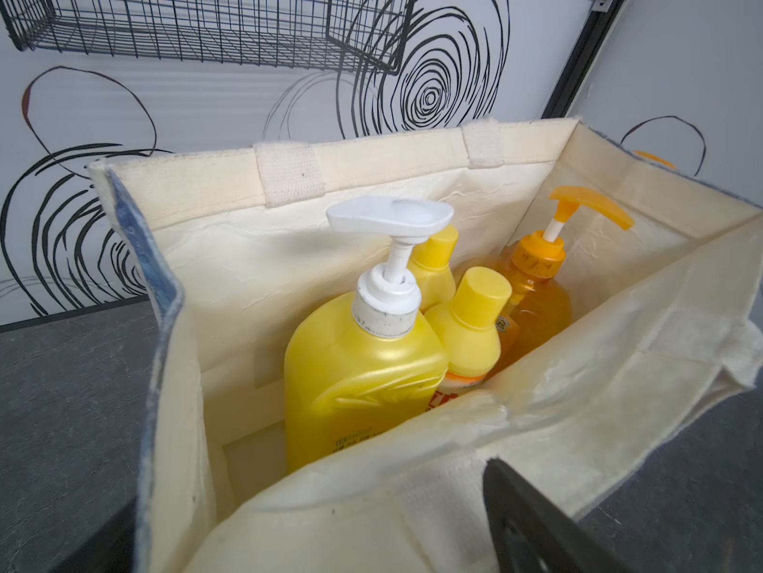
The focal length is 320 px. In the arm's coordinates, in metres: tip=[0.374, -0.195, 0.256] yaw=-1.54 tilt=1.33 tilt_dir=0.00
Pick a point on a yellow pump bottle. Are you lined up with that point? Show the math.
Yellow pump bottle: at (351, 387)
Going straight down, the gripper lands: below the picture
Error right in the picture: about 0.014 m
Error up in the picture: about 0.059 m
Picture right, in the arm's axes = (cos(yaw), sin(yaw)) = (cos(-1.54), sin(-1.54)) = (0.031, -1.000)
Picture up, in the arm's axes = (-sin(yaw), cos(yaw)) = (1.000, 0.031)
Move = error right * picture right + error up * picture up = 0.014 * (0.031, -1.000) + 0.059 * (1.000, 0.031) = (0.059, -0.012) m
Goal = tip + move = (0.374, -0.195) + (0.059, -0.012) = (0.433, -0.207) m
Length of the move = sqrt(0.059^2 + (-0.012)^2) = 0.060 m
Lined up (within 0.02 m)? 0.060 >= 0.02, so no
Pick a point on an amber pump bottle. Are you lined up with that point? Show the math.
Amber pump bottle: at (535, 297)
Going straight down, the gripper lands: below the picture
Error right in the picture: about 0.178 m
Error up in the picture: about 0.163 m
Picture right, in the arm's axes = (cos(yaw), sin(yaw)) = (cos(-1.54), sin(-1.54)) = (0.031, -1.000)
Picture up, in the arm's axes = (-sin(yaw), cos(yaw)) = (1.000, 0.031)
Move = error right * picture right + error up * picture up = 0.178 * (0.031, -1.000) + 0.163 * (1.000, 0.031) = (0.169, -0.173) m
Goal = tip + move = (0.374, -0.195) + (0.169, -0.173) = (0.543, -0.368) m
Length of the move = sqrt(0.169^2 + (-0.173)^2) = 0.242 m
Lined up (within 0.02 m)? 0.242 >= 0.02, so no
